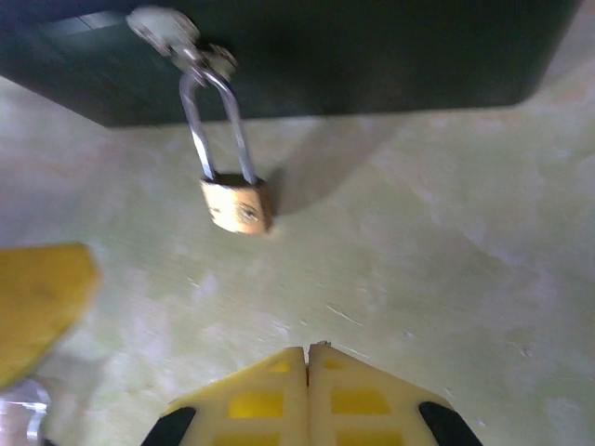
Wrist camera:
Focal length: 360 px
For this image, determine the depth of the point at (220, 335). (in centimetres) 17.6 cm
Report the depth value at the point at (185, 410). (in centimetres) 6.3 cm
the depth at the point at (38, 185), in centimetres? 24.1 cm
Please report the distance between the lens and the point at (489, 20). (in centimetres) 9.9 cm
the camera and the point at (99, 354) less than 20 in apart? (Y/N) Y
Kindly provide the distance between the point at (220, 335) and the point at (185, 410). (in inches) 4.6 in
